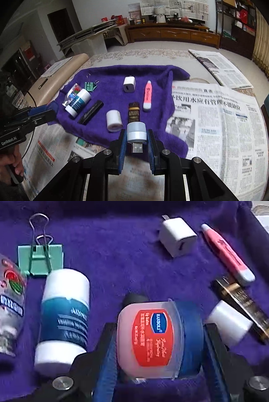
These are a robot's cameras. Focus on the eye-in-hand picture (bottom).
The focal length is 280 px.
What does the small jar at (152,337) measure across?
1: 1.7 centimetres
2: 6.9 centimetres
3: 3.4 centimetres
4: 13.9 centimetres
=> 3
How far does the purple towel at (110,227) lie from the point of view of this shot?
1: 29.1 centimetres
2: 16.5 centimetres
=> 1
